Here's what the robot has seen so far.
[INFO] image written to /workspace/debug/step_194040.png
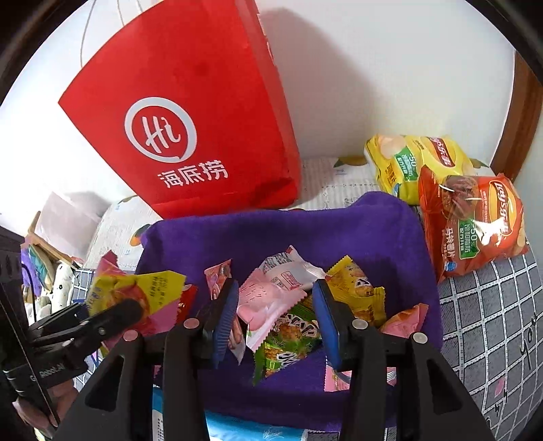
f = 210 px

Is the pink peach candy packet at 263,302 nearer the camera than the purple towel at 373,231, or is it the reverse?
The pink peach candy packet.
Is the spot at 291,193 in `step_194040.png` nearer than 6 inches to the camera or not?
No.
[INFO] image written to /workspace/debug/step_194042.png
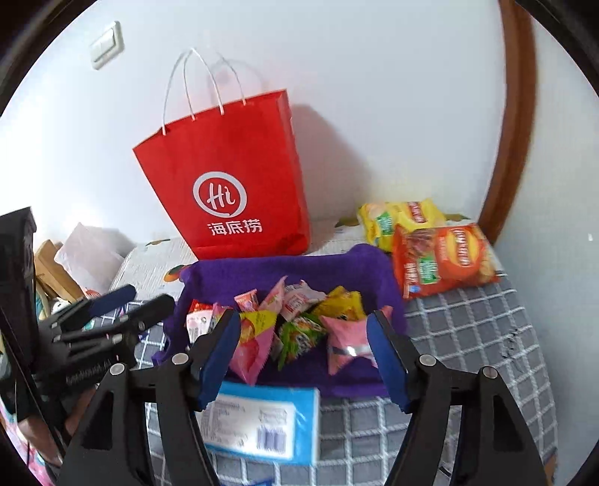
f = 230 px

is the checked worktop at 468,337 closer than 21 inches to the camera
Yes.
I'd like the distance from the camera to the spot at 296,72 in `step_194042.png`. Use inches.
Roughly 11.2 inches.
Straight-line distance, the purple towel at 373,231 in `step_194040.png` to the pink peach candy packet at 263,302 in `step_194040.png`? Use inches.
Roughly 5.2 inches.
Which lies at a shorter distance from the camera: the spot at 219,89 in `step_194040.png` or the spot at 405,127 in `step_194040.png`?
The spot at 219,89 in `step_194040.png`.
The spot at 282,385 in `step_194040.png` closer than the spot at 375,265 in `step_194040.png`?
Yes.
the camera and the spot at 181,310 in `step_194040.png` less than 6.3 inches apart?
No.
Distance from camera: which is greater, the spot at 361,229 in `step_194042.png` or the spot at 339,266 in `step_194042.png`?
The spot at 361,229 in `step_194042.png`.
